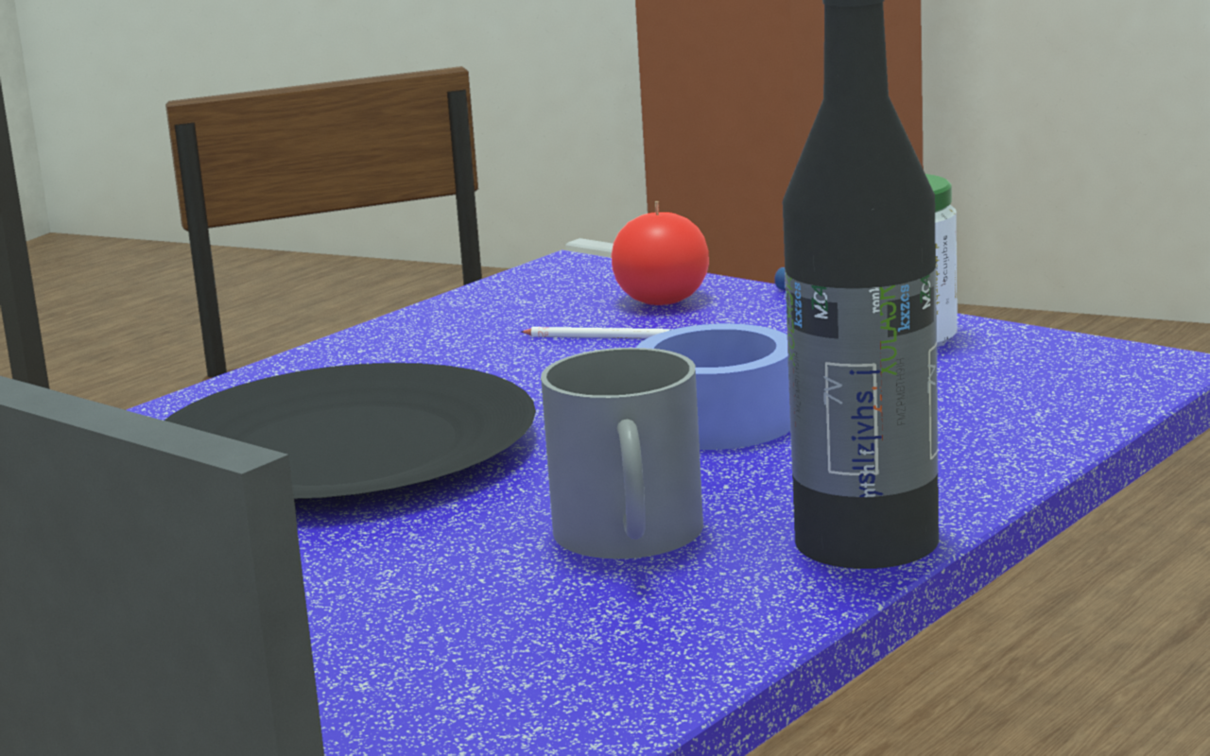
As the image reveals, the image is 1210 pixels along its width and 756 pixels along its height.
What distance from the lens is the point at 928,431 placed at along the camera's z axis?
1.041m

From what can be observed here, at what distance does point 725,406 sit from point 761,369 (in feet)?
0.102

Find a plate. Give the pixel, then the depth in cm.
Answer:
(369,422), 129.8 cm

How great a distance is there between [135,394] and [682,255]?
3001mm

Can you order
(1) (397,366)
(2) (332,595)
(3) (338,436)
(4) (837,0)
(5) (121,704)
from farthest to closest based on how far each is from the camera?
(1) (397,366), (3) (338,436), (2) (332,595), (4) (837,0), (5) (121,704)

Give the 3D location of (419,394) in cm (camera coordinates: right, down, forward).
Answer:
(-12.1, 1.1, 133.0)

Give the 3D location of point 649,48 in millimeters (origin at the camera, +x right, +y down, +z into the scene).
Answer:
(78, -570, 3540)

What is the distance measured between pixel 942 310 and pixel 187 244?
4.334m

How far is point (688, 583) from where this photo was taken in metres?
1.046

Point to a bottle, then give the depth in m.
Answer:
(861, 316), 1.006 m

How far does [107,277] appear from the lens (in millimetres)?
5206

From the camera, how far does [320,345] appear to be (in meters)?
1.474

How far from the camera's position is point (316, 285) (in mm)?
5006

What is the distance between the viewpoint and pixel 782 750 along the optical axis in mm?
2703

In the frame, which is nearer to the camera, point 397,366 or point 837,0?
point 837,0

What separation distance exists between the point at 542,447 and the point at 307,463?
14.2 cm

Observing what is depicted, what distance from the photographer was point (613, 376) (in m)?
1.132

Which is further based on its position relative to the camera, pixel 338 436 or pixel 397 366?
pixel 397 366

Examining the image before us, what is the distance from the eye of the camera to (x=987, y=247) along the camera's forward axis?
446.1 cm
